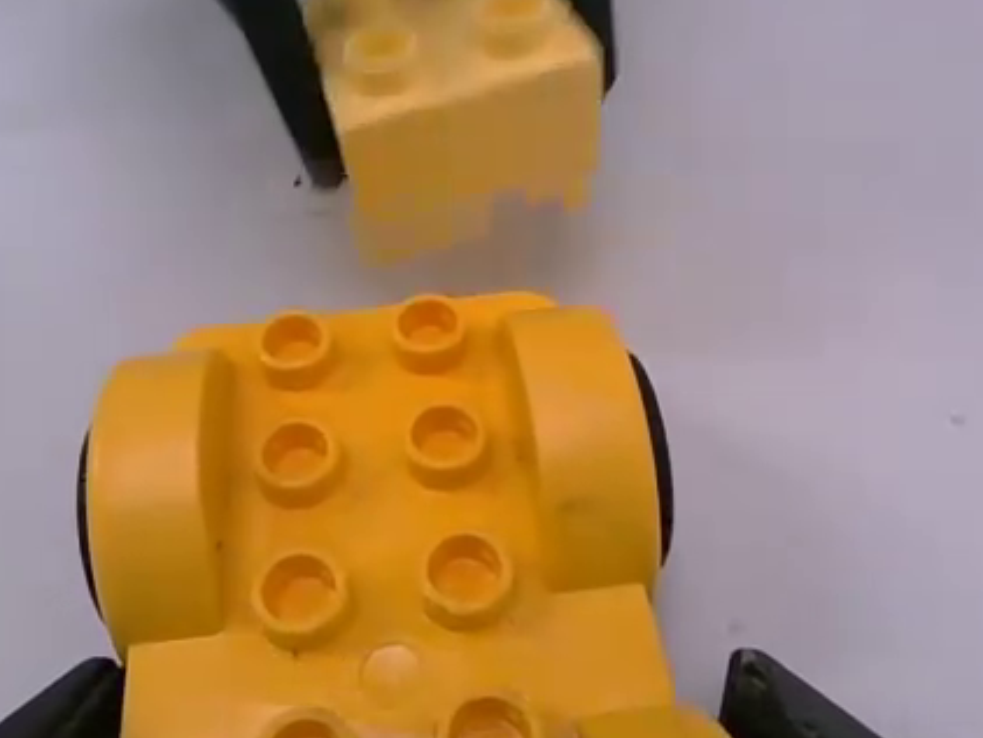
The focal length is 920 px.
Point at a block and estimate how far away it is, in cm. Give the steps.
Pixel: (457, 59)
Edges: (334, 117), (599, 56)
Size in the image = sqrt((599 - 334)^2 + (117 - 56)^2) = 272 px
Real size ≈ 3.3 cm
Depth = focal length * real size / size in the image = 920 * 3.3 / 272 = 11.2 cm
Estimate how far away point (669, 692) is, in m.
0.081
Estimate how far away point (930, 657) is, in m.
0.102
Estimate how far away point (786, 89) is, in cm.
16.5
